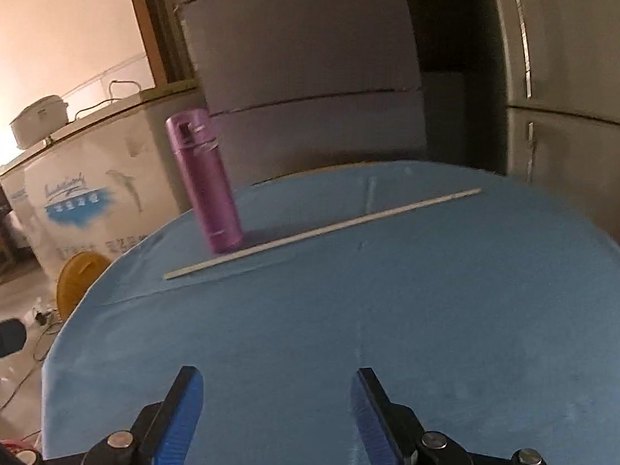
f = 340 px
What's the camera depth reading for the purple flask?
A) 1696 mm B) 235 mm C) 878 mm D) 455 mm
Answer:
D) 455 mm
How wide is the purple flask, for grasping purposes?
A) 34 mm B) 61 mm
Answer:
B) 61 mm
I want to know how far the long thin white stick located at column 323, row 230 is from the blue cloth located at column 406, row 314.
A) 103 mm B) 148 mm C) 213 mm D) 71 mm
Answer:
C) 213 mm
